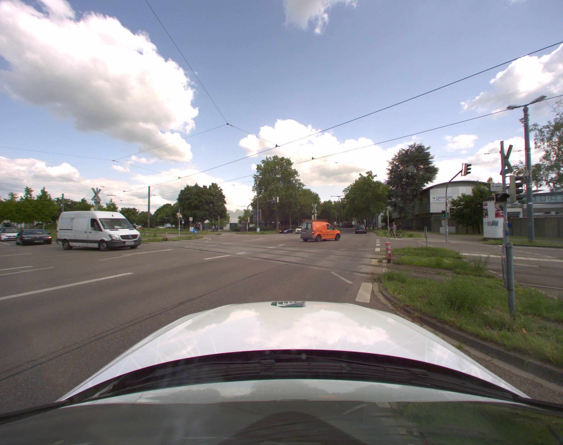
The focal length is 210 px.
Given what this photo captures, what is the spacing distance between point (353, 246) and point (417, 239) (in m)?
11.7

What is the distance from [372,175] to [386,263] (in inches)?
1576

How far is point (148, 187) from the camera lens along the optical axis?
5349 centimetres

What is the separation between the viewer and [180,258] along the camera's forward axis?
9508mm

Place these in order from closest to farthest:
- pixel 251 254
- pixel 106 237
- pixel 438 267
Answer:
1. pixel 438 267
2. pixel 251 254
3. pixel 106 237

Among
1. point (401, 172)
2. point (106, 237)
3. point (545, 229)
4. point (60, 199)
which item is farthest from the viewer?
point (60, 199)

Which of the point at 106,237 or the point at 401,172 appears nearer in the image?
the point at 106,237

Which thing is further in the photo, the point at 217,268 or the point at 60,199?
the point at 60,199

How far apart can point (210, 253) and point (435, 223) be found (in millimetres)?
44695

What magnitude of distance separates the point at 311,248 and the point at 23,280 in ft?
39.8

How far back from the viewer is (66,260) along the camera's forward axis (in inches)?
372

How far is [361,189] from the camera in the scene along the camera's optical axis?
46219mm

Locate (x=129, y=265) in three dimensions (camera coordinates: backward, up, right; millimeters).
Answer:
(-7865, -1645, -5822)

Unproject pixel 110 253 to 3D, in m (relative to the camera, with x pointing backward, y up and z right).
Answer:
(-11.91, -1.77, -9.91)

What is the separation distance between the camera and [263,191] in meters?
53.6

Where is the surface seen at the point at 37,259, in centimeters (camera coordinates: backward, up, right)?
(-1001, -178, -1177)

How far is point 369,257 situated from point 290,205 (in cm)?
3939

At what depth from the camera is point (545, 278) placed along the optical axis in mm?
5810

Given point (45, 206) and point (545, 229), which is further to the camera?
point (45, 206)

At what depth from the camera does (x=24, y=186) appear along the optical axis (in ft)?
116

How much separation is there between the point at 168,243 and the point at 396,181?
42.7m

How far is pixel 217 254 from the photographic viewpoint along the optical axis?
11.1m

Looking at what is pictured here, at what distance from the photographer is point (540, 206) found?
38.6m
